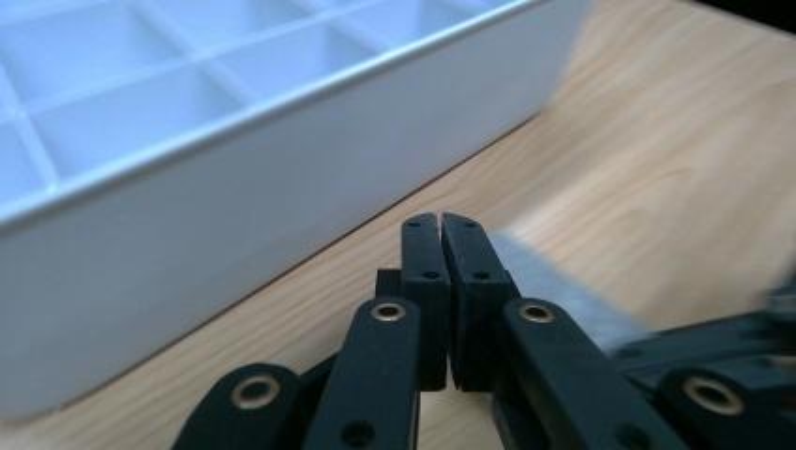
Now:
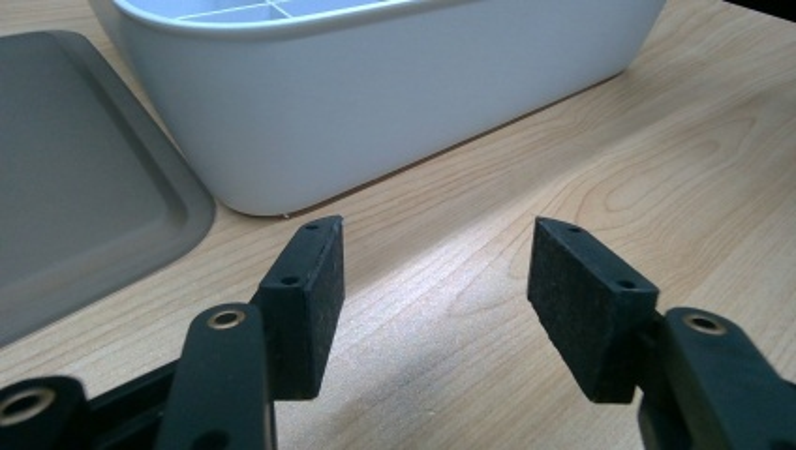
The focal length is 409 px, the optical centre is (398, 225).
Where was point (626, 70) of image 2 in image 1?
[545, 109]
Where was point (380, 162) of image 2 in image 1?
[189, 314]
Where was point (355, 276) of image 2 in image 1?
out of view
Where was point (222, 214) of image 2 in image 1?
out of view
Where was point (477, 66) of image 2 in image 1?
[302, 182]
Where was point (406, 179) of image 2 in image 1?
[241, 316]
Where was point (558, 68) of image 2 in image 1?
[441, 140]
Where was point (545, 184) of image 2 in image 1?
hidden
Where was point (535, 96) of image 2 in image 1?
[419, 174]
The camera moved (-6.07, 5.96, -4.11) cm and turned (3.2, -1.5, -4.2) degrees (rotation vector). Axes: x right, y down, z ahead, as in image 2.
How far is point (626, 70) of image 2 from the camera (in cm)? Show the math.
Match in image 1: (545, 109)
Lens distortion: small
Corrected for the turn = (545, 109) rotated by (-3.2, 1.5, 4.2) degrees = (562, 144)
Disparity in y = 144 - 70 = 74 px
Pixels from centre = 144 - 225 = -81 px
Depth = (focal length × move down - pixels from centre × move ahead) / disparity = (409 × 5.96 - (-81) × (-4.11)) / 74 = (2437.64 - 332.91) / 74 = 2104.73 / 74 = 28.4 cm
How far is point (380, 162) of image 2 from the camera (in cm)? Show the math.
Match in image 1: (189, 314)
Lens distortion: small
Corrected for the turn = (189, 314) rotated by (-3.2, 1.5, 4.2) degrees = (193, 322)
Disparity in x = 193 - 380 = -187 px
Pixels from centre = 193 - 398 = -205 px
Depth = (focal length × move right - pixels from centre × move ahead) / disparity = (409 × (-6.07) - (-205) × (-4.11)) / (-187) = (-2482.63 - 842.55) / (-187) = -3325.18 / (-187) = 17.8 cm
